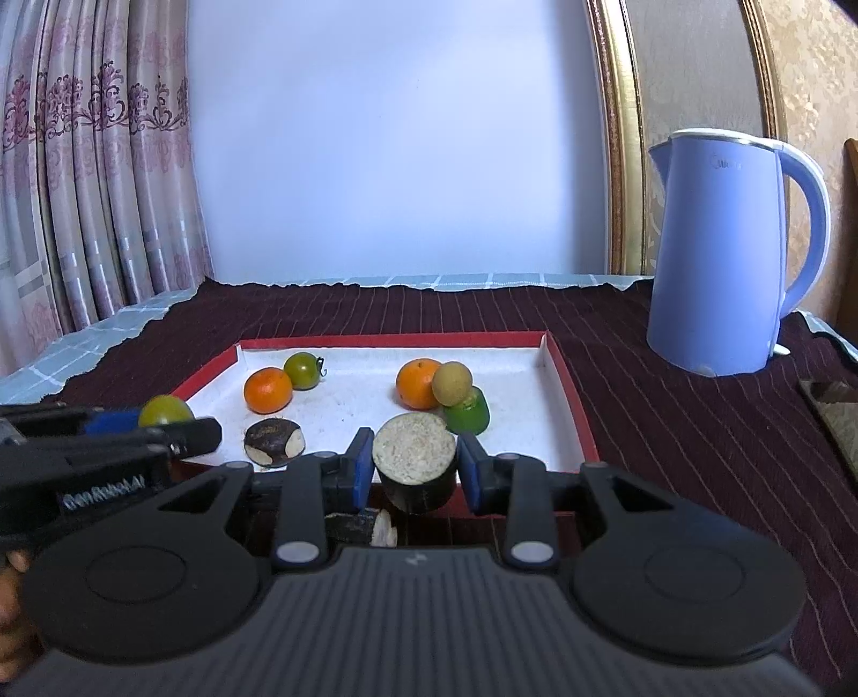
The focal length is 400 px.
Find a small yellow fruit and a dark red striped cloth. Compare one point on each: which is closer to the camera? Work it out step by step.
Small yellow fruit: at (454, 380), depth ≈ 26.0 cm
Dark red striped cloth: at (740, 446), depth ≈ 21.0 cm
Compare the depths: 21.0 < 26.0
Answer: dark red striped cloth
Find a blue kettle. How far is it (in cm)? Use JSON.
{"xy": [722, 298], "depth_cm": 28.3}
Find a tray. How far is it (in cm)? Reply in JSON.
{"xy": [519, 371], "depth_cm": 35.2}
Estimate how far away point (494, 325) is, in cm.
46.8
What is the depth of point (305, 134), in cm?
94.9
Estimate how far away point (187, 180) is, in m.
1.119
